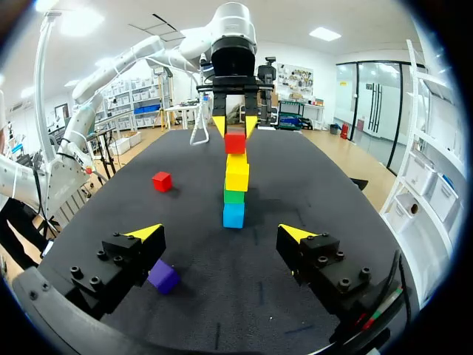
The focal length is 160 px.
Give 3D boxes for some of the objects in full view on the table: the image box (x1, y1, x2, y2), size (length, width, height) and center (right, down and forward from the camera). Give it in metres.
blue cube: [223, 203, 245, 229], [0.028, 0.021, 0.031], [-0.004, 0.061, 0.233] m

